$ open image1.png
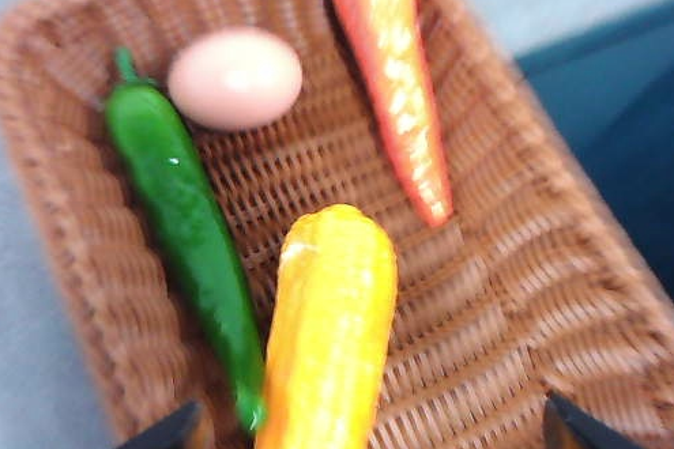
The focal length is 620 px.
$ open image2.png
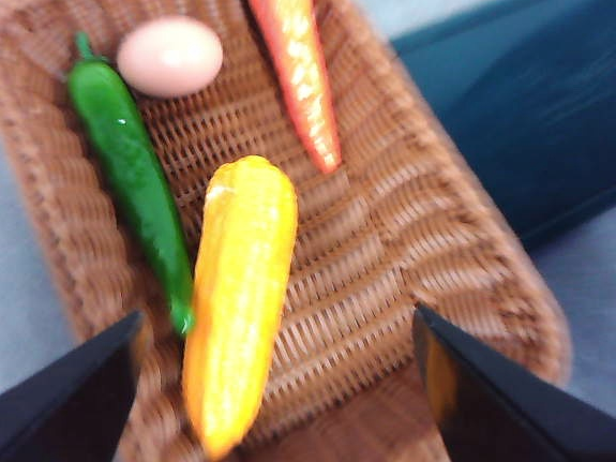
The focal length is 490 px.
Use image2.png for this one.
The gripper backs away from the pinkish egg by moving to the right.
